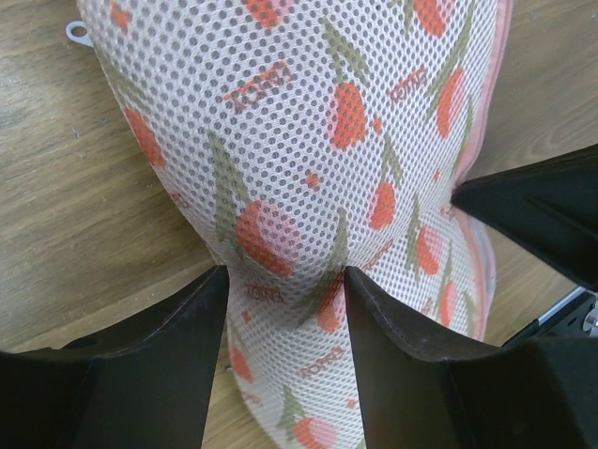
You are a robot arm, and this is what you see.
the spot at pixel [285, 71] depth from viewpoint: 114 mm.
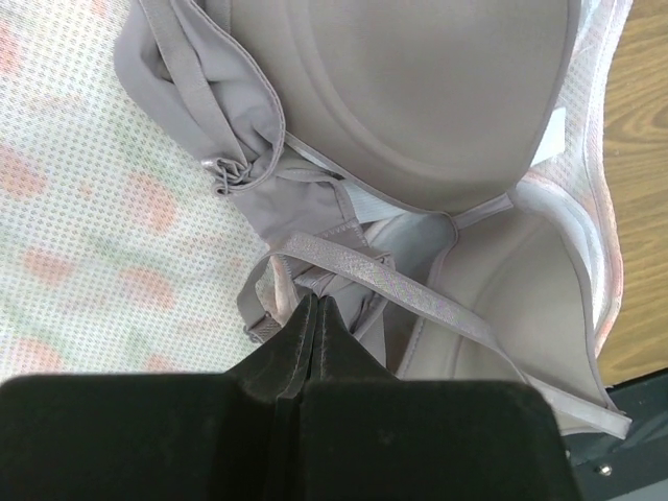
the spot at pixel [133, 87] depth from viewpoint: 142 mm.
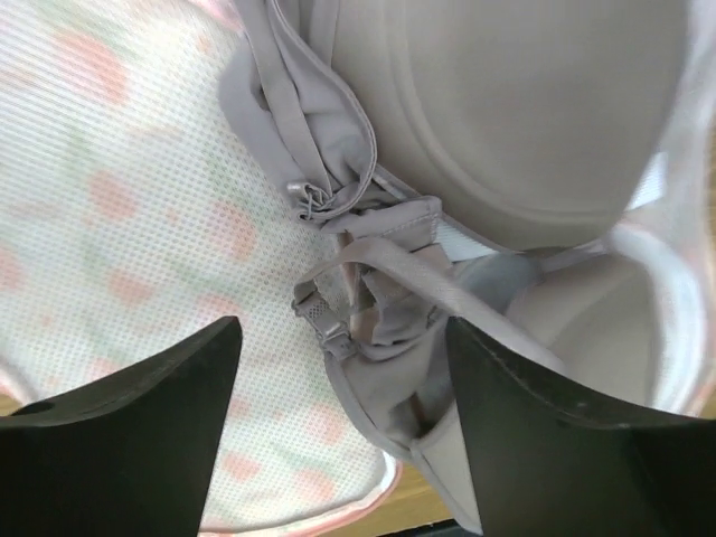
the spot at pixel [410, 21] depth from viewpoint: 148 mm.
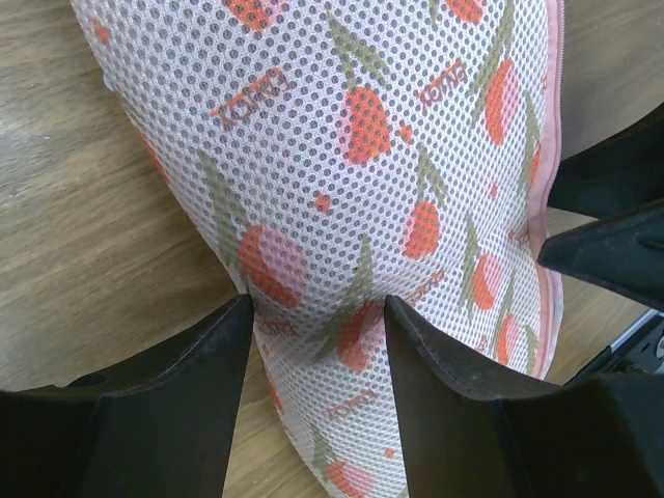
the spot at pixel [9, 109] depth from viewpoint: 122 mm.
